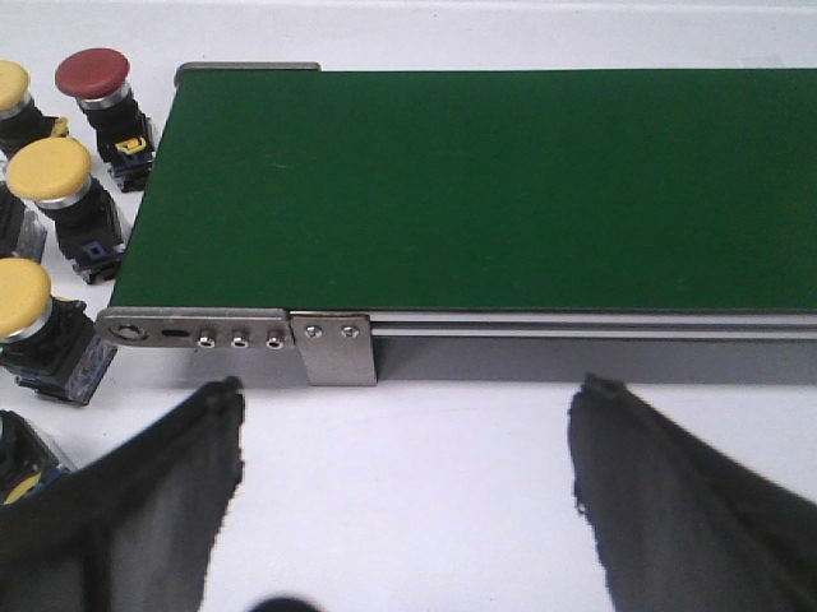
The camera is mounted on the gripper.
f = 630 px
Operator: I'd like to know the width of the red button at column 92, row 73. In meters, please. Answer in JSON.
Robot: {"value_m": 0.036}
Operator: Tell me the distance from the camera to the red button at column 92, row 73. In meters, please. Answer in JSON.
Robot: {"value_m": 0.336}
